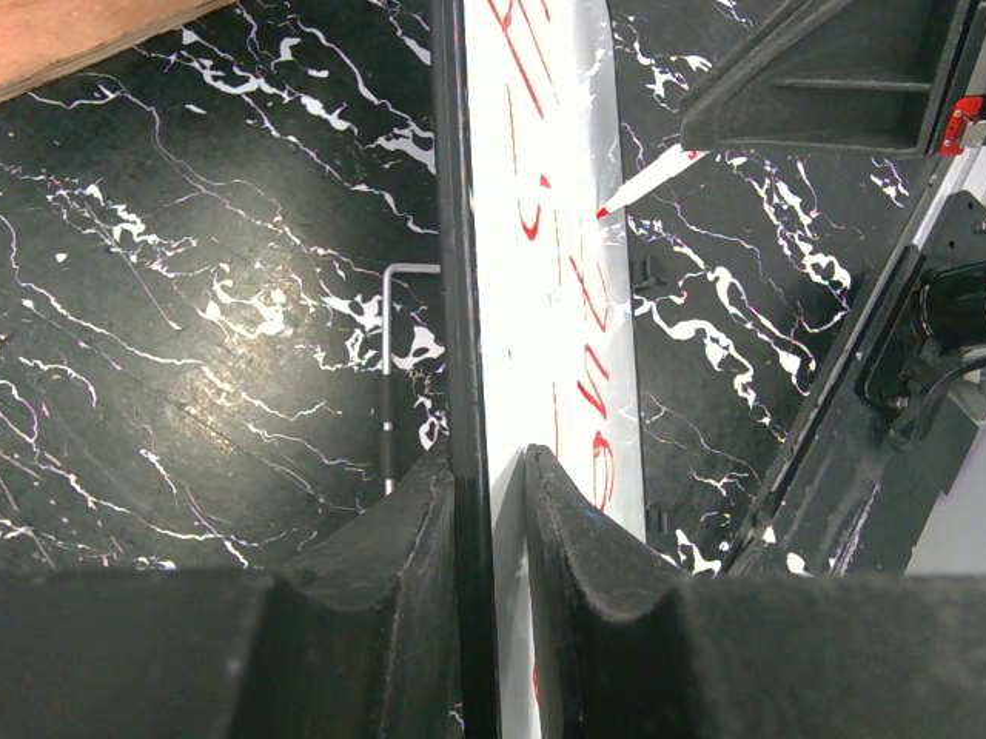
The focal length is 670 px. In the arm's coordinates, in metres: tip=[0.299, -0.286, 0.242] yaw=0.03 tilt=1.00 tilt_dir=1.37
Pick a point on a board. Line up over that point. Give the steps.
Board: at (8, 45)
Going straight down, the gripper lands at: (356, 439)
Error right in the picture: about -0.168 m
Error up in the picture: about 0.187 m
Picture right, in the arm's axes = (cos(yaw), sin(yaw)) = (cos(0.03), sin(0.03)) = (1.000, 0.030)
Picture up, in the arm's axes = (-sin(yaw), cos(yaw)) = (-0.030, 1.000)
Move = error right * picture right + error up * picture up = -0.168 * (1.000, 0.030) + 0.187 * (-0.030, 1.000) = (-0.174, 0.182) m
Target = tip + move = (0.299, -0.286) + (-0.174, 0.182) = (0.125, -0.104) m
Distance to move = sqrt((-0.174)^2 + 0.182^2) = 0.252 m
Lined up already (within 0.02 m)? 0.252 >= 0.02, so no
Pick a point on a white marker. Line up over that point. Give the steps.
White marker: at (675, 160)
Going straight down, the gripper lands at: (356, 439)
Error right in the picture: about 0.102 m
Error up in the picture: about 0.112 m
Picture right, in the arm's axes = (cos(yaw), sin(yaw)) = (cos(0.03), sin(0.03)) = (1.000, 0.030)
Picture up, in the arm's axes = (-sin(yaw), cos(yaw)) = (-0.030, 1.000)
Move = error right * picture right + error up * picture up = 0.102 * (1.000, 0.030) + 0.112 * (-0.030, 1.000) = (0.099, 0.115) m
Target = tip + move = (0.299, -0.286) + (0.099, 0.115) = (0.398, -0.171) m
Distance to move = sqrt(0.099^2 + 0.115^2) = 0.152 m
Lined up already (within 0.02 m)? 0.152 >= 0.02, so no
